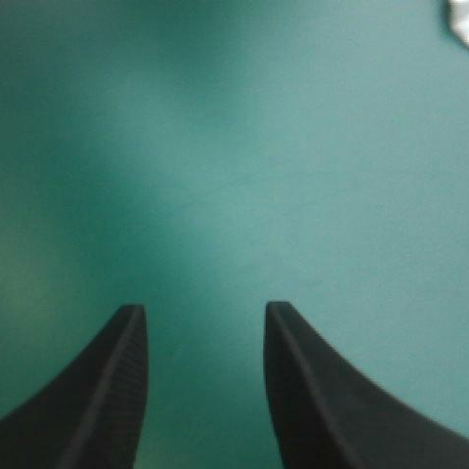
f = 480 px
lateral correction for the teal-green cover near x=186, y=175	left
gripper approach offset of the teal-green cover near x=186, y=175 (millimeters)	286
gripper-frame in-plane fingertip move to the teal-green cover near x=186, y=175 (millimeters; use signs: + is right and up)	(-12, -43)
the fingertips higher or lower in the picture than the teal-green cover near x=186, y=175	lower
